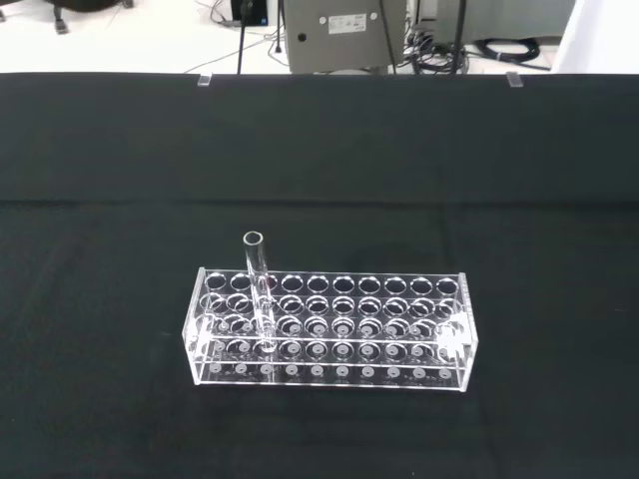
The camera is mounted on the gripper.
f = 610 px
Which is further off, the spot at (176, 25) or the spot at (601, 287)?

the spot at (176, 25)

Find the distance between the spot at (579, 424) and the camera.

53.3 centimeters

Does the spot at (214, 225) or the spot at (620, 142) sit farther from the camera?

the spot at (620, 142)

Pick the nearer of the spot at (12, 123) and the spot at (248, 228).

the spot at (248, 228)

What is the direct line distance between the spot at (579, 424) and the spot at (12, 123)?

83.2 centimeters

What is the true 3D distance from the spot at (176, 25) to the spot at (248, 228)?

235.3 centimeters

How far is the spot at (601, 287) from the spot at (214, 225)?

43.7 centimeters

